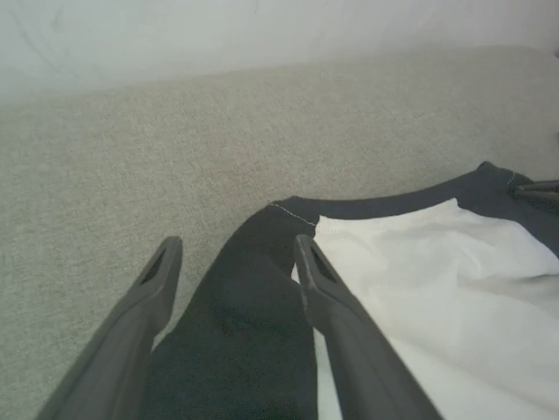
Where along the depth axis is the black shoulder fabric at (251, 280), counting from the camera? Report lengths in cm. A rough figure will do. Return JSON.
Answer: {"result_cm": 18}
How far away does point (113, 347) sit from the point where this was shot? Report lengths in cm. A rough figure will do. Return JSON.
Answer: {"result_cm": 6}
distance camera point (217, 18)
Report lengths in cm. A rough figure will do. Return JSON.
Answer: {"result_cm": 33}
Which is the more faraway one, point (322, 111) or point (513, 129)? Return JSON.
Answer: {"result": "point (513, 129)"}
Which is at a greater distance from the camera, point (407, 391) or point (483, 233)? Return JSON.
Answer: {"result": "point (483, 233)"}
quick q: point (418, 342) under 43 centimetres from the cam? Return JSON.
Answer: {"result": true}
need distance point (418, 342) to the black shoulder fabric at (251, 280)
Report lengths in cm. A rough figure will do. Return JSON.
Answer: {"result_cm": 11}
